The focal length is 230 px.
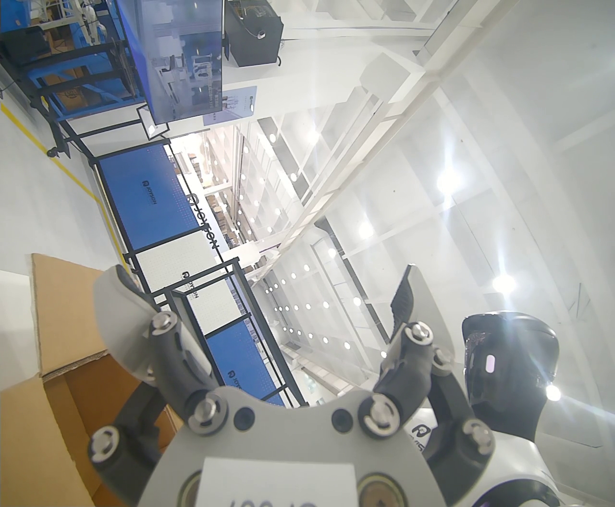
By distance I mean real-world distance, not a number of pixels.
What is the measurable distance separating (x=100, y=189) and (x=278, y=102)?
2.967 meters

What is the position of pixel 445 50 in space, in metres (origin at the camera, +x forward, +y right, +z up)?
(3.584, 2.556, 3.509)

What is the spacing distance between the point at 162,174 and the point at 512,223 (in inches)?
230.80

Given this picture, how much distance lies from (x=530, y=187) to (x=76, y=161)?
6634 millimetres

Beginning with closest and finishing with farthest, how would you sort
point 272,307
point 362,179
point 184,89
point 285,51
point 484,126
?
point 184,89
point 285,51
point 484,126
point 362,179
point 272,307

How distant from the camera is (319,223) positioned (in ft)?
22.140

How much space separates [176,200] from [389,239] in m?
4.488

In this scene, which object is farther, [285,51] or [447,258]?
[447,258]

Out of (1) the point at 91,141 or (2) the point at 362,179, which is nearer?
(1) the point at 91,141

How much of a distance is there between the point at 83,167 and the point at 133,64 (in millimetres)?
1457

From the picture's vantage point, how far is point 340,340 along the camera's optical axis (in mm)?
6659

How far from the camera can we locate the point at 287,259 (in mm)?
7371

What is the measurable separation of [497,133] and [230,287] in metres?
5.085

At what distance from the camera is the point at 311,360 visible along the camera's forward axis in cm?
696.9

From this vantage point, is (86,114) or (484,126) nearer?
(86,114)

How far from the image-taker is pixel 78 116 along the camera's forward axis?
235.9cm

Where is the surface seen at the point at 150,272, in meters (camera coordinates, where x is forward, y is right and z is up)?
(2.852, -1.810, -0.193)

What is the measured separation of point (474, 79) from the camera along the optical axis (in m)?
3.656

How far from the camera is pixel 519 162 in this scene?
11.780ft

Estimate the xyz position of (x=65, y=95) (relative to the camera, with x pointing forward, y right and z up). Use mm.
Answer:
(2133, -2369, 1682)

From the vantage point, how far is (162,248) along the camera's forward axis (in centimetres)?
296.3

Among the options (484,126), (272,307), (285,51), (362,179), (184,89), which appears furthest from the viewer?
(272,307)

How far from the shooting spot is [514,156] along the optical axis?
3636 millimetres
